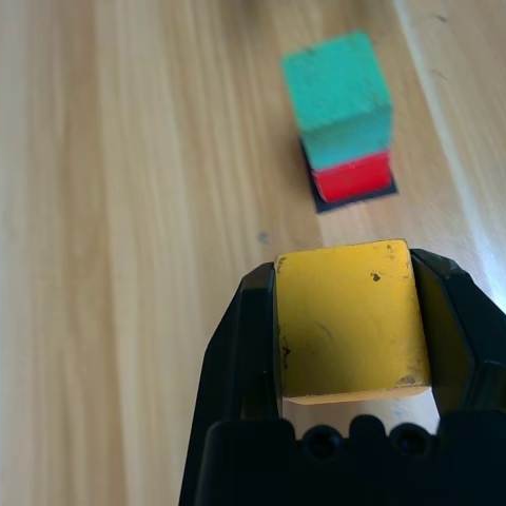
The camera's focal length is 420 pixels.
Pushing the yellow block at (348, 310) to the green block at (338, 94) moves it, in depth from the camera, farther
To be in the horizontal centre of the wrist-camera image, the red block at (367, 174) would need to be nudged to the left.
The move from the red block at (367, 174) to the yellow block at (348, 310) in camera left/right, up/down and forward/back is 2.6 cm to the left, 5.8 cm down and 11.5 cm back.
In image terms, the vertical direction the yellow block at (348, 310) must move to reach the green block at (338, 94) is up.
